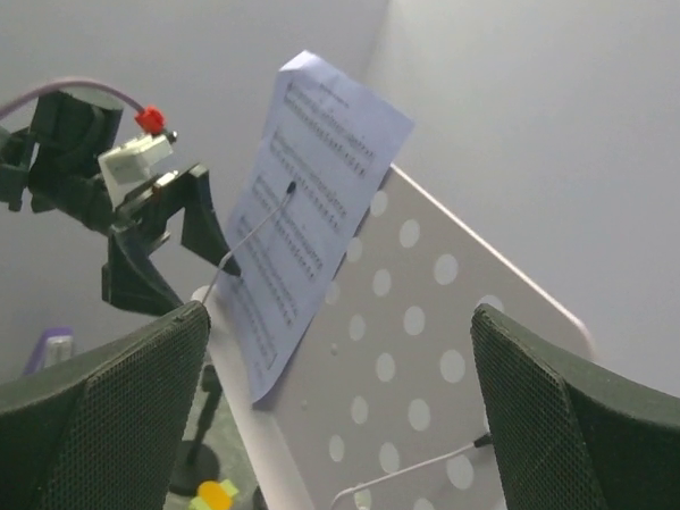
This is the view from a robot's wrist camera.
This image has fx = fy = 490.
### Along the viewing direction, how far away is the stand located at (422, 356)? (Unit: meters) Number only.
0.32

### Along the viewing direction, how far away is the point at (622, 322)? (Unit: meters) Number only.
0.61

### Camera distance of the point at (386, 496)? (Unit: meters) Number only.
0.34

